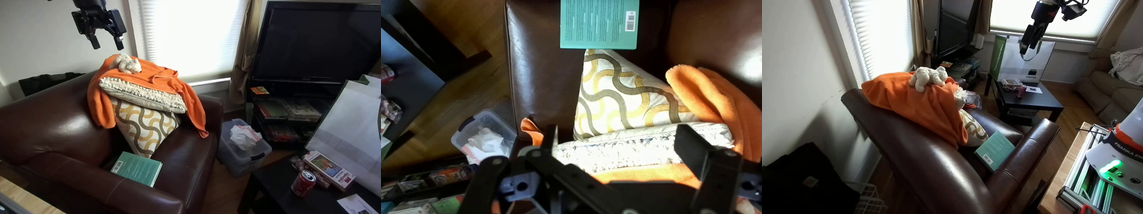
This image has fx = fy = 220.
The book near (600,25) and the point at (383,67): which is further from the camera?
1) the book near (600,25) 2) the point at (383,67)
Answer:
2
I'd like the distance from the camera to the point at (518,176).
1) 110 mm 2) 74 mm
Answer:
1
Quick one: depth of the point at (541,42)?
1) 714 mm 2) 1081 mm 3) 1637 mm
Answer:
1
Which sits closer to the camera, the point at (569,147) or the point at (735,165), in this frame?
1) the point at (735,165) 2) the point at (569,147)
Answer:
1
Looking at this photo, what's the depth of the point at (680,61)?
1) 1365 mm 2) 650 mm 3) 309 mm
Answer:
2
What's the distance from my viewpoint to the point at (517,21)?
1) 273 mm 2) 437 mm 3) 171 mm 4) 698 mm
Answer:
4
How long would a straight line from the point at (541,42) to the book near (600,25) be?
1) 113 mm 2) 66 mm 3) 38 mm 4) 195 mm
Answer:
4
